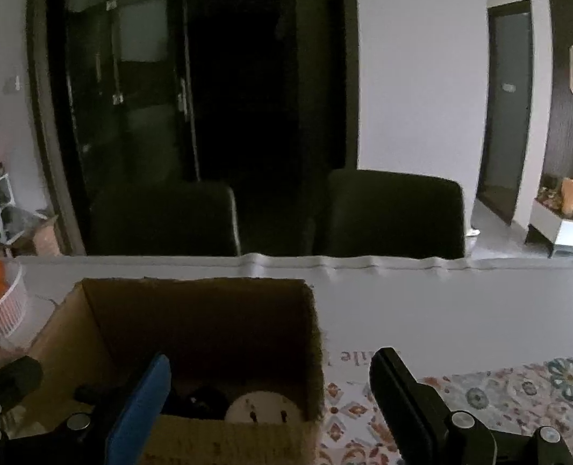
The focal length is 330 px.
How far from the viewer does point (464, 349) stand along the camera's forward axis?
39.1cm

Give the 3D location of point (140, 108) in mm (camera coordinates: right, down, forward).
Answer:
(-678, -607, 1389)

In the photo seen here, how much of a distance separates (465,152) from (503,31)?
2358 millimetres

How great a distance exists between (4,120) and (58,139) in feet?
1.33

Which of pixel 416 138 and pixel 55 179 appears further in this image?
pixel 55 179

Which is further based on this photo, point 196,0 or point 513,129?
point 513,129

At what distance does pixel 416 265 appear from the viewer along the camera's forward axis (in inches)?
23.21

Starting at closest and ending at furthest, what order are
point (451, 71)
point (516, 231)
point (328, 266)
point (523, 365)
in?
point (523, 365) < point (328, 266) < point (451, 71) < point (516, 231)

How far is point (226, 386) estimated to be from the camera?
1.110 feet

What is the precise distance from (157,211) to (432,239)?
0.64m

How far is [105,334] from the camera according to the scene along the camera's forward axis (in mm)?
315

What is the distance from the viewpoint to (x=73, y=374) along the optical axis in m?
0.25

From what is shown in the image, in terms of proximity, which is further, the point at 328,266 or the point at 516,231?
the point at 516,231

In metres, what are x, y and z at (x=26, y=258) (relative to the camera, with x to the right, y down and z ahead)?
(-0.650, 0.047, 0.644)

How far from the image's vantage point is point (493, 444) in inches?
1.96

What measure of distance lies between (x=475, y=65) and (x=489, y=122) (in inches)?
89.36

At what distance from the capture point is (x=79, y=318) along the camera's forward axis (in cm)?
27.7

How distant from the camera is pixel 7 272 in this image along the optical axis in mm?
484

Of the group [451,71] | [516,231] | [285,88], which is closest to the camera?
[451,71]

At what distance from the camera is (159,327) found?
0.31 meters

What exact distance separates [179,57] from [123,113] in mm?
387

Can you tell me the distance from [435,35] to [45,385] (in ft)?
5.10

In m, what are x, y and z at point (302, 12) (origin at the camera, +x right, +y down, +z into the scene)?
(0.085, -1.008, 1.266)
